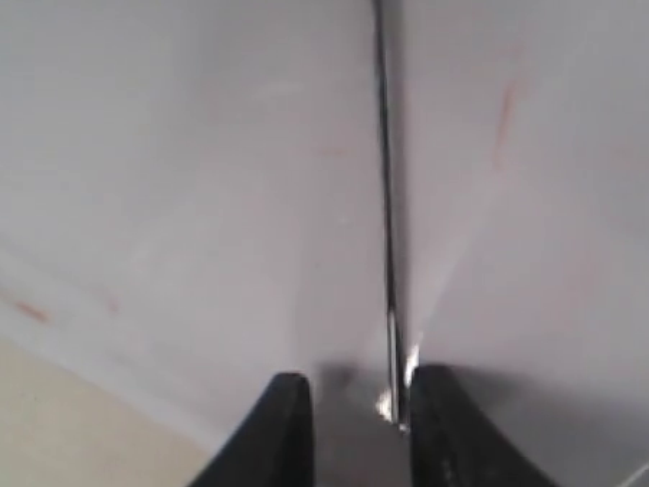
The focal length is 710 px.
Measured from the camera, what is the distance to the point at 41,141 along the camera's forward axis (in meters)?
0.125

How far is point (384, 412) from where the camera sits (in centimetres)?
12.9

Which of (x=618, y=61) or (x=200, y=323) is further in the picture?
(x=200, y=323)

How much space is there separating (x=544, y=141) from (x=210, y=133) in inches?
2.06

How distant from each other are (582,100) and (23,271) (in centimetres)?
10.5

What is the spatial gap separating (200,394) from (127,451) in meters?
0.026

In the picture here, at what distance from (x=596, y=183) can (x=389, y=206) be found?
3.1 centimetres

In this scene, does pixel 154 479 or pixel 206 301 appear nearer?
pixel 206 301

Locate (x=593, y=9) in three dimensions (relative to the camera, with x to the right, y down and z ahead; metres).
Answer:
(0.036, -0.032, 0.094)

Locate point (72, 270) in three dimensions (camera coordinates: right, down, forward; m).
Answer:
(-0.047, 0.005, 0.135)

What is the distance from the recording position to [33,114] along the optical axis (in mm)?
124

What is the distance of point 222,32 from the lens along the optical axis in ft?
0.356

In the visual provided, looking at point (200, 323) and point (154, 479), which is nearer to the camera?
point (200, 323)

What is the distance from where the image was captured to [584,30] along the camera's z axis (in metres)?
0.096

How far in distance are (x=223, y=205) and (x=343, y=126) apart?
26mm

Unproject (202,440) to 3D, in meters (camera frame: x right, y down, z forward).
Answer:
(-0.025, 0.040, 0.147)

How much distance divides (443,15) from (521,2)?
0.035 feet

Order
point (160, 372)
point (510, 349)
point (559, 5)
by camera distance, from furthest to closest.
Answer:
point (160, 372) > point (510, 349) > point (559, 5)

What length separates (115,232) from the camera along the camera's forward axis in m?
0.128

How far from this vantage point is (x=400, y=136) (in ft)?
0.353

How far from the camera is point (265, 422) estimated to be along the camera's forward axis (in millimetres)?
97

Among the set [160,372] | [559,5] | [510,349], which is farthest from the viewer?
[160,372]

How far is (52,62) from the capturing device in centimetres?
11.9
